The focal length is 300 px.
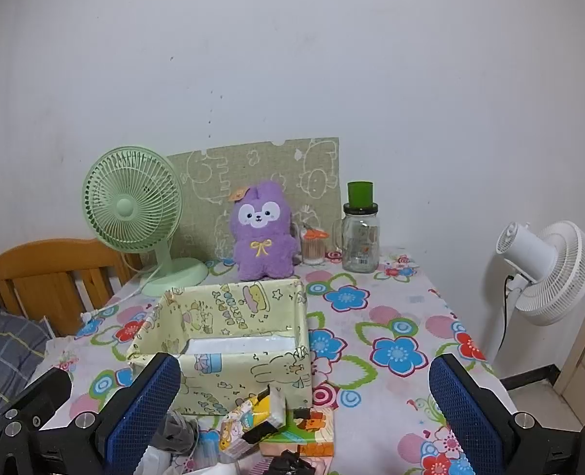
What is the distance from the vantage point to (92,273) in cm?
76.1

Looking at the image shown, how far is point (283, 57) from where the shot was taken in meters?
0.614

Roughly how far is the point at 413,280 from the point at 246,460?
1.527ft

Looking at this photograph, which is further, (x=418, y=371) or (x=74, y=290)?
(x=74, y=290)

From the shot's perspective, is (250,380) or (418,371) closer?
(250,380)

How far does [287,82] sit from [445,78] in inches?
15.47

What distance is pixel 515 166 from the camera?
66.1 cm

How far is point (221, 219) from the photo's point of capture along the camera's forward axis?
741 millimetres

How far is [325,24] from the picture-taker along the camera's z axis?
22.93 inches

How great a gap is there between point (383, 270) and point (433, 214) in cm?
23.5

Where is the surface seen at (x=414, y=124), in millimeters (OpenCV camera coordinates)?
(293, -283, 650)

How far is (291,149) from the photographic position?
68.4cm

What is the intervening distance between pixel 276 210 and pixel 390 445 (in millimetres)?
510

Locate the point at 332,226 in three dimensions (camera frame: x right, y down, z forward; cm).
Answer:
(9.9, -2.9, 74.0)

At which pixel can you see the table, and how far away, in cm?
(404,423), 26.0 cm

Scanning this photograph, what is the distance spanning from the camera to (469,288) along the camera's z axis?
2.548 feet

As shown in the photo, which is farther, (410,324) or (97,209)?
(97,209)

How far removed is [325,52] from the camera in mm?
607
